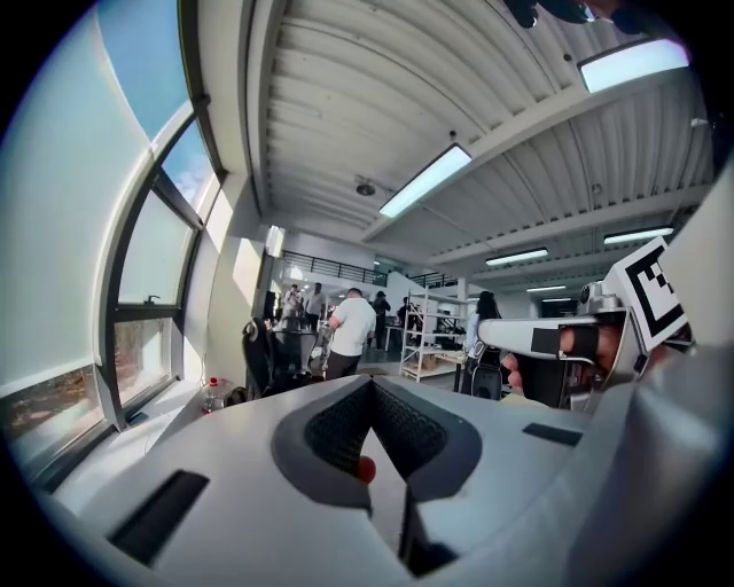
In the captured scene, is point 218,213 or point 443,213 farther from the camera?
point 443,213

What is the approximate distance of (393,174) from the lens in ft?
5.523

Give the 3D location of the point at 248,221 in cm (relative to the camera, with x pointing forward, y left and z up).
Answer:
(187.1, 153.5, 88.7)

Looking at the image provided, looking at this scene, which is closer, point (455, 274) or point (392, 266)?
point (455, 274)

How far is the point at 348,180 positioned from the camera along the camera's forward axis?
1.841 meters

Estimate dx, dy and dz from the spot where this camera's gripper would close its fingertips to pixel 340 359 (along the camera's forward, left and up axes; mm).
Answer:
(1555, 291, -642)

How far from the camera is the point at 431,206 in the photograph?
2.149 meters

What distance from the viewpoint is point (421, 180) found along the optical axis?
1.312 meters

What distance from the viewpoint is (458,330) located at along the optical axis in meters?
3.754

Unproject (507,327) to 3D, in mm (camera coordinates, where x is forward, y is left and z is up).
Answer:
(118, -114, -30)

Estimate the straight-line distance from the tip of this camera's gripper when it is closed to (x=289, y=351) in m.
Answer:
1.753

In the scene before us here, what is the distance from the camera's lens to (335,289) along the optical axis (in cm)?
467.2

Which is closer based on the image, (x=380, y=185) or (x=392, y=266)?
(x=380, y=185)

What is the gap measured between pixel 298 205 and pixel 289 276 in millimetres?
2484

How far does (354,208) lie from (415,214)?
2.986 ft

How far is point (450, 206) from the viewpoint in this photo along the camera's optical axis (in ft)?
6.803

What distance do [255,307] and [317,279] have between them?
3.081 meters

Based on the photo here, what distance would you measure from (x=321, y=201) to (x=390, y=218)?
1020 mm

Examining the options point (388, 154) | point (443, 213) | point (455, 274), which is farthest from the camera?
point (455, 274)

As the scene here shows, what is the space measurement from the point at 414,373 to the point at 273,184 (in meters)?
3.904

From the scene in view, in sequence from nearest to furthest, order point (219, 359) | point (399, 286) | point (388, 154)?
point (219, 359)
point (388, 154)
point (399, 286)

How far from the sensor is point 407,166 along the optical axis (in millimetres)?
1538

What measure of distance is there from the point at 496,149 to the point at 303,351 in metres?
2.524

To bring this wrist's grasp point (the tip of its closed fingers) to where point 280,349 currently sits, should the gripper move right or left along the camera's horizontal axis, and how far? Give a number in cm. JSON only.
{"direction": "left", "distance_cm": 86.5}

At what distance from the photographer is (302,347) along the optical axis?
64.74 inches

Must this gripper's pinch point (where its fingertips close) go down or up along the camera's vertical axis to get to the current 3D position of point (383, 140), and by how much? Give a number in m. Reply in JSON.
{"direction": "up", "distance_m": 1.406}

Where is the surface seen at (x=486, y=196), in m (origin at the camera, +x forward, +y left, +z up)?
(1.702, -1.441, 1.147)
